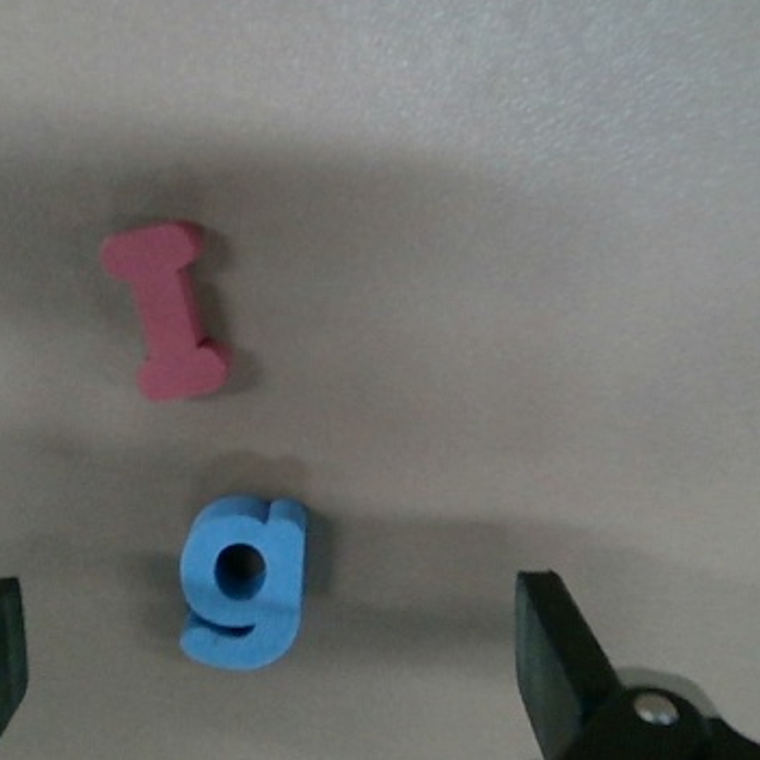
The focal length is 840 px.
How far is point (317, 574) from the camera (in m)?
0.167
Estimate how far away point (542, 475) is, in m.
0.163
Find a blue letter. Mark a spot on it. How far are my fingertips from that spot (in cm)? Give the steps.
Where the fingertips would meet: at (272, 590), depth ≈ 16.4 cm
Blue letter: at (243, 551), depth ≈ 16.8 cm
Ahead = object depth − fingertip depth = 16.8 − 16.4 = 0.4 cm
Right of the fingertips ≈ -0.6 cm
Down from the fingertips ≈ -0.6 cm
Distance = √(ahead² + right² + down²) = √(0.4² + (-0.6)² + (-0.6)²) = 0.9 cm
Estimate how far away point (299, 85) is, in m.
0.151
